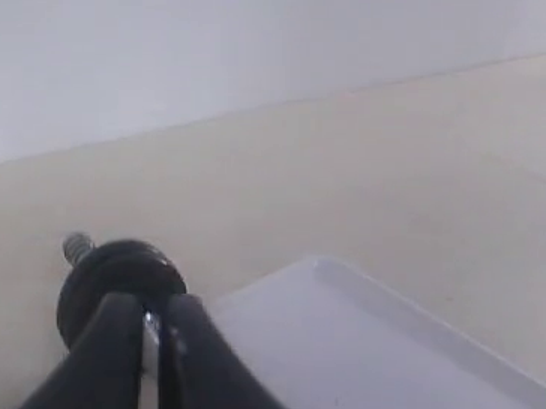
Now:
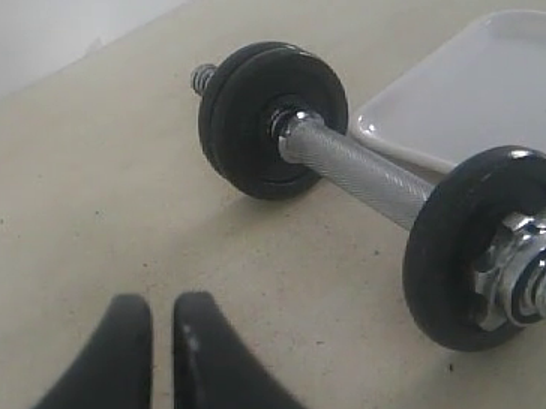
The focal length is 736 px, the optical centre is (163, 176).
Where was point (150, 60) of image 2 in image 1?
[31, 197]
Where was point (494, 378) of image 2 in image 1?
out of view
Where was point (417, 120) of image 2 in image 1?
[240, 334]
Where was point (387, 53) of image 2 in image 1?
[232, 260]
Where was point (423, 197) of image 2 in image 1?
out of view
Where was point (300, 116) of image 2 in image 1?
[146, 315]
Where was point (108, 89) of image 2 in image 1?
out of view
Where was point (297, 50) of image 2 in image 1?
[159, 258]
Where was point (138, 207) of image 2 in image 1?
out of view
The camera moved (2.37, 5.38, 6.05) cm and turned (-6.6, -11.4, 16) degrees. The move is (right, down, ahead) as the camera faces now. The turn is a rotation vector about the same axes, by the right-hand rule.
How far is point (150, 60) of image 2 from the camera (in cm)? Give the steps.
Same point in image 1: (31, 197)
Lens distortion: small
Without the rotation = (31, 197) rotated by (6.6, 11.4, -16) degrees = (176, 128)
Parallax in y = 128 − 60 = 68 px
Pixels from centre = 128 − 176 = -48 px
Depth = (focal length × move down − pixels from centre × move ahead) ÷ parallax = (736 × 5.38 − (-48) × 6.05) ÷ 68 = (3959.68 − (-290.4)) ÷ 68 = 4250.08 ÷ 68 = 62.5 cm
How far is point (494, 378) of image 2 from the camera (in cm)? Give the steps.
Same point in image 1: out of view, so can't triangulate
Estimated depth ≈ 30.5 cm
